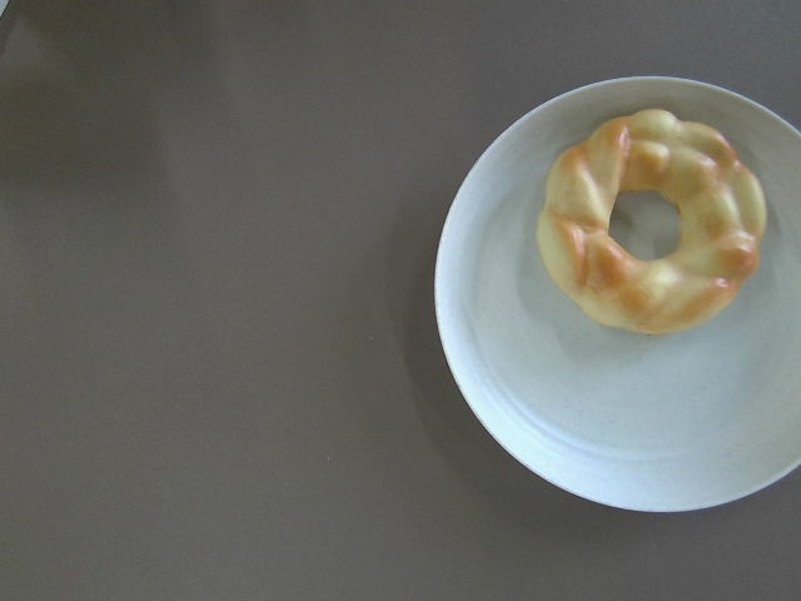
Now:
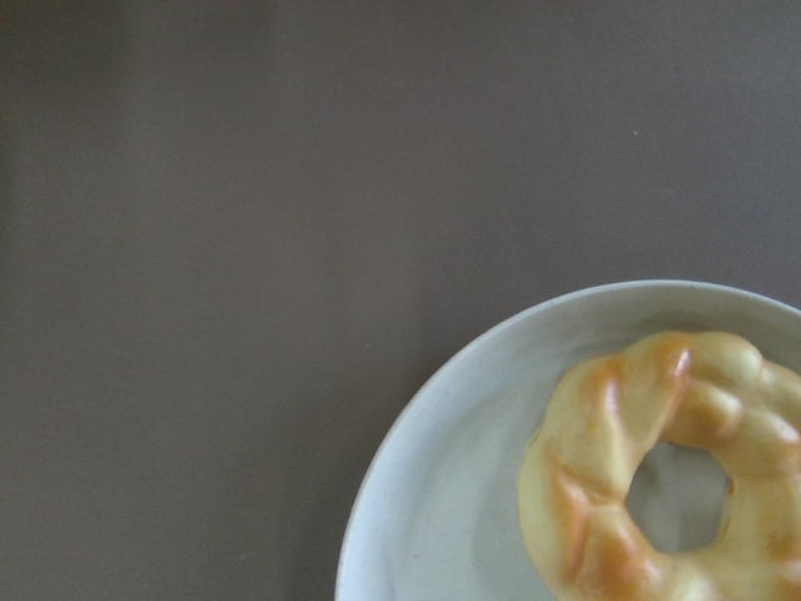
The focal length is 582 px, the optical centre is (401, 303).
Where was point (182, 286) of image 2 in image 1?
[261, 182]
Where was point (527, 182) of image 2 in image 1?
[492, 52]
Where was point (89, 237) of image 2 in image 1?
[188, 163]
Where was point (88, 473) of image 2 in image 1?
[225, 326]
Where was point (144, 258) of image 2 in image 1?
[230, 169]
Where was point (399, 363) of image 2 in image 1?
[427, 203]
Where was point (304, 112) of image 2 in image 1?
[320, 39]
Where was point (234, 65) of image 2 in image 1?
[263, 18]
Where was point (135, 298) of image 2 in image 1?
[231, 198]
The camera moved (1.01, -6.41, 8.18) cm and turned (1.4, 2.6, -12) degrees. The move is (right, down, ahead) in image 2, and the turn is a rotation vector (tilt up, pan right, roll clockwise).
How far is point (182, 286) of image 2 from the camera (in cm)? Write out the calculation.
In image 1: (261, 182)
Lens distortion: small
Corrected for the turn = (261, 182) rotated by (-1.4, -2.6, 12) degrees = (261, 166)
Disparity in y = 166 - 286 = -120 px
Pixels from centre = 166 - 303 = -137 px
Depth = (focal length * move down - pixels from centre * move ahead) / disparity = (582 * (-6.41) - (-137) * 8.18) / (-120) = (-3730.62 - (-1120.66)) / (-120) = -2609.96 / (-120) = 21.7 cm
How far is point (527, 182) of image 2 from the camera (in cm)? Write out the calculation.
In image 1: (492, 52)
Lens distortion: small
Corrected for the turn = (492, 52) rotated by (-1.4, -2.6, 12) degrees = (512, 92)
Disparity in y = 92 - 182 = -90 px
Pixels from centre = 92 - 303 = -211 px
Depth = (focal length * move down - pixels from centre * move ahead) / disparity = (582 * (-6.41) - (-211) * 8.18) / (-90) = (-3730.62 - (-1725.98)) / (-90) = -2004.64 / (-90) = 22.3 cm
